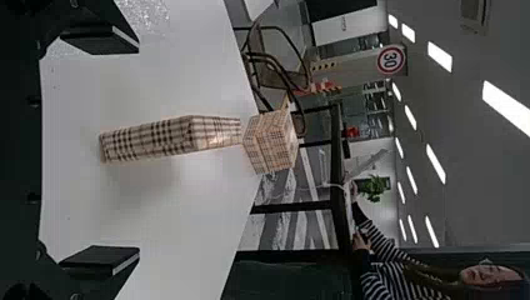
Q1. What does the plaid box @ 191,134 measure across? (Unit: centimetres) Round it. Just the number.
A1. 3

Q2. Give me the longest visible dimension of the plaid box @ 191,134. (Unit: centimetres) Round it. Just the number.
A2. 14

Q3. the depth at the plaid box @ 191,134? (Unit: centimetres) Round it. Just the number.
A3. 22

